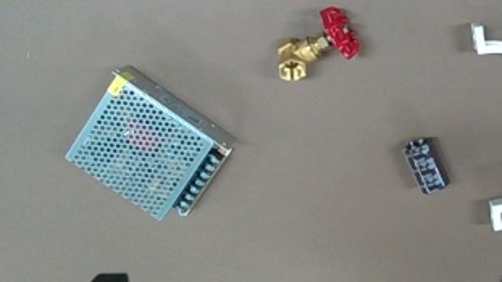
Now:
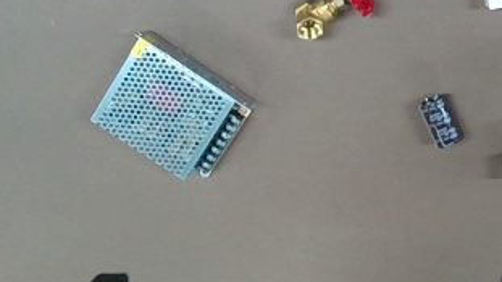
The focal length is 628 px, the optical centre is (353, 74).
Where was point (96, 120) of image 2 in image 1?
[70, 157]
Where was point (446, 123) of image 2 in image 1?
[431, 168]
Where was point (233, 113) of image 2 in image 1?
[212, 153]
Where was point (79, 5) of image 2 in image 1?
[56, 38]
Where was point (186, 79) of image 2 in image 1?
[164, 118]
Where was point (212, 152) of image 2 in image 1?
[190, 191]
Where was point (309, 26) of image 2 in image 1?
[291, 67]
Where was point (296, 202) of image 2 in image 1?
[276, 243]
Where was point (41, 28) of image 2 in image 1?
[16, 60]
